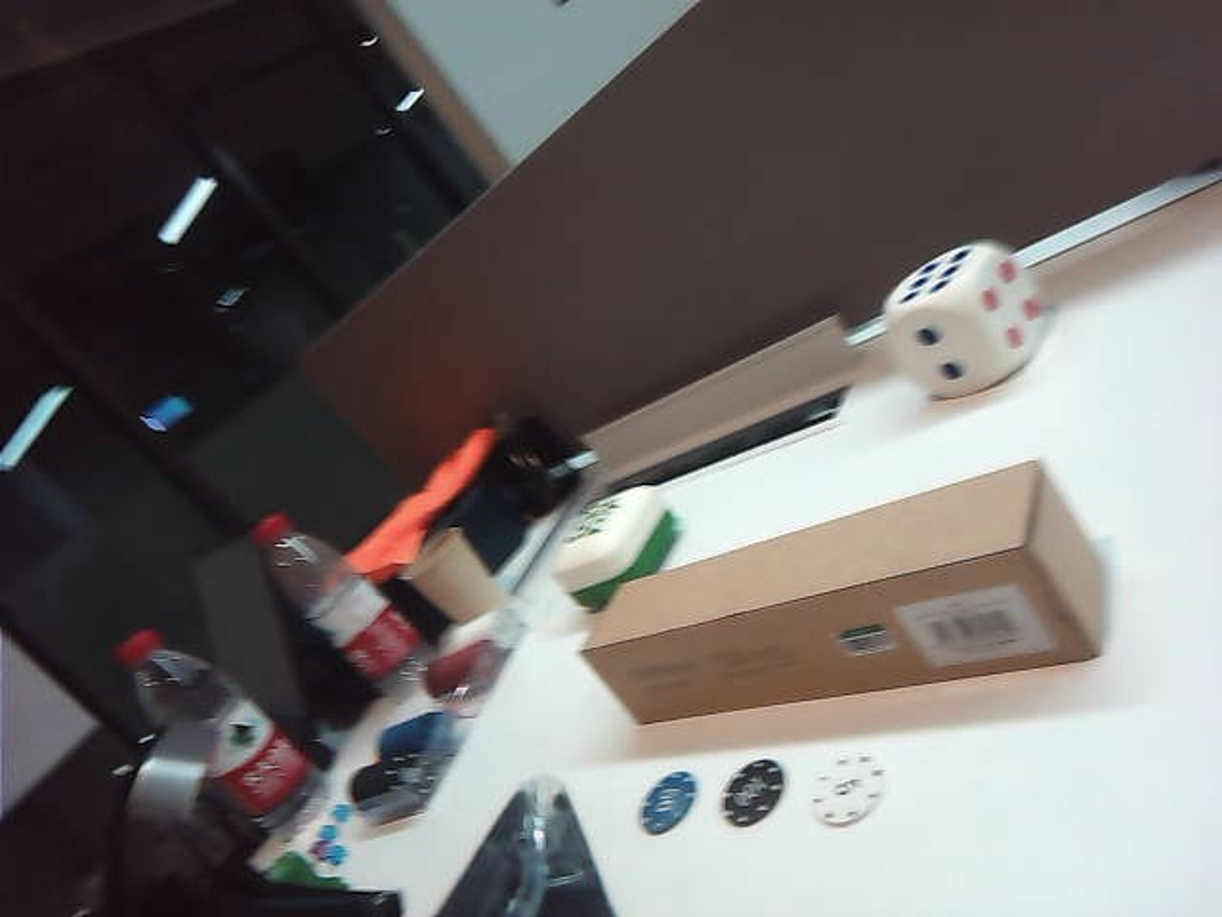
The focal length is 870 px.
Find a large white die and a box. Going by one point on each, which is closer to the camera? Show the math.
Large white die: at (965, 316), depth ≈ 60.6 cm
Box: at (969, 577), depth ≈ 38.7 cm
Depths: 38.7 < 60.6
Closer: box
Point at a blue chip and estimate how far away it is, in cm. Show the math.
Pixel: (669, 803)
Opposite edges: (645, 830), (692, 774)
Size in pixels = √((692 - 645)² + (830 - 774)²) = 73 px
Actual size ≈ 3.9 cm
Depth = focal length × actual size / size in pixels = 870 × 3.9 / 73 = 46.5 cm
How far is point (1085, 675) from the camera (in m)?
0.380
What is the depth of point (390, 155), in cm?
329.1
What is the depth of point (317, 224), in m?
3.089
